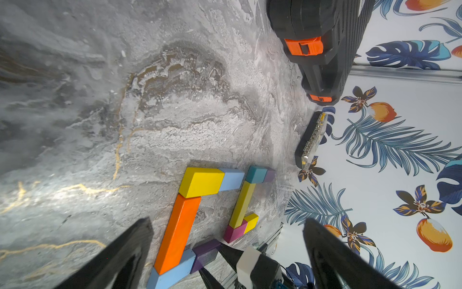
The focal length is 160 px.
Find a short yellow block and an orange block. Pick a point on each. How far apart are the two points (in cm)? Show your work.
Short yellow block: at (201, 183), depth ≈ 19.4 cm
Orange block: at (182, 217), depth ≈ 18.7 cm
Gap in the image plane ≈ 4.1 cm
Depth gap = 19.4 - 18.7 = 0.7 cm
Total distance = √(gap in the image plane² + depth gap²) = √(4.1² + 0.7²) = 4.2 cm
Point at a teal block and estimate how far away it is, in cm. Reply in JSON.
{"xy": [257, 172], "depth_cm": 31.7}
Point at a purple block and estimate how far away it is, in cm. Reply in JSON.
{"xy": [206, 251], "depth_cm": 25.9}
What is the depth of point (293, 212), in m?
0.77
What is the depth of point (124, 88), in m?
0.12
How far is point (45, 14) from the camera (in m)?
0.08
